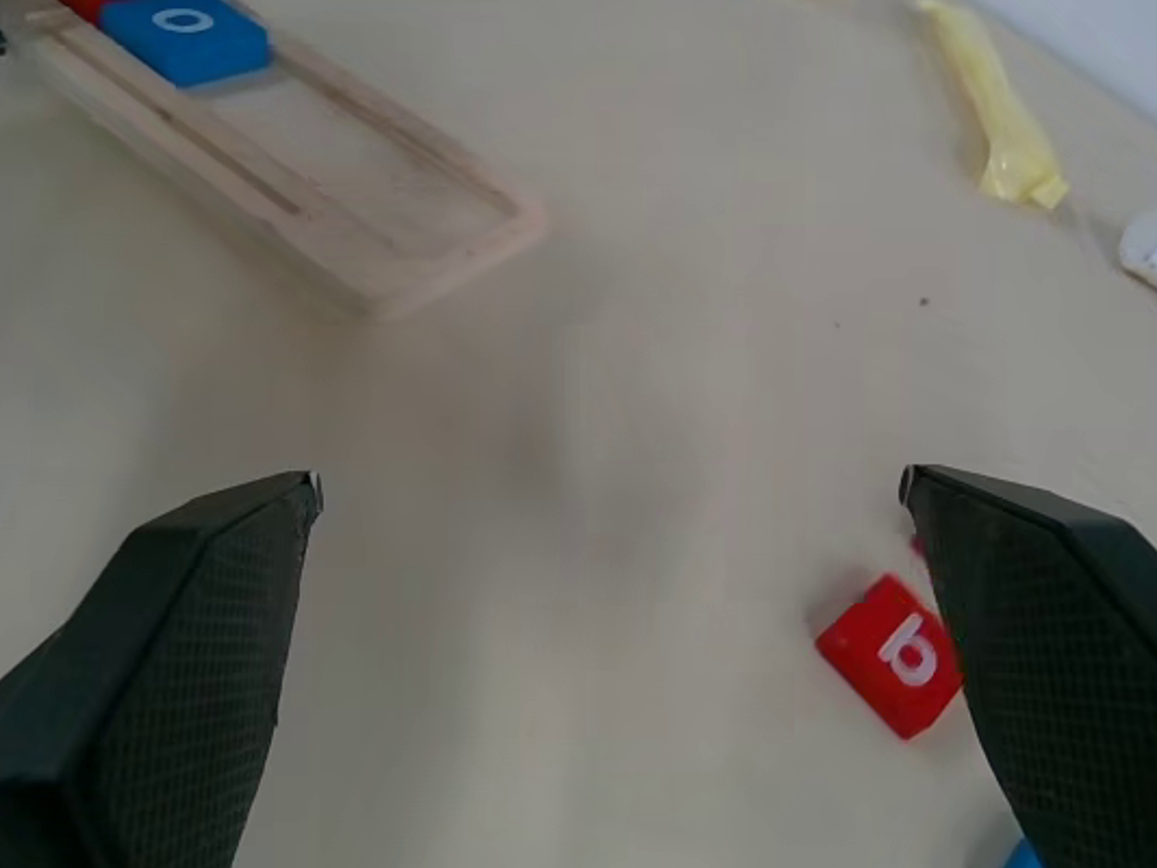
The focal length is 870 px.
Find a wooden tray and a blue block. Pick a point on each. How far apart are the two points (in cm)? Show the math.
Wooden tray: pixel (428, 224), depth ≈ 28.2 cm
Blue block: pixel (187, 37), depth ≈ 27.4 cm
Difference across the image ≈ 9.6 cm
Depth difference = 28.2 - 27.4 = 0.8 cm
Distance = sqrt(difference across the image^2 + depth difference^2) = sqrt(9.6^2 + 0.8^2) = 9.6 cm
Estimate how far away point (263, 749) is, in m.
0.08
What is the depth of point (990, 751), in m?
0.08
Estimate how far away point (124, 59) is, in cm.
27.2
